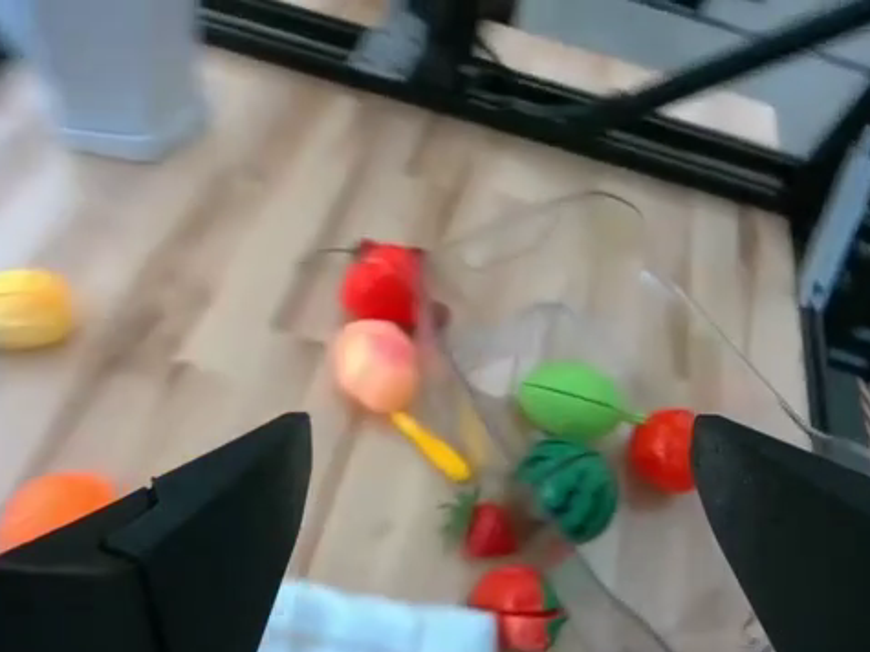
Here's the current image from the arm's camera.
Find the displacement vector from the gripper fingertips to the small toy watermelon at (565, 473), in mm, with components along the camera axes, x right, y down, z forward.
55, 59, 226
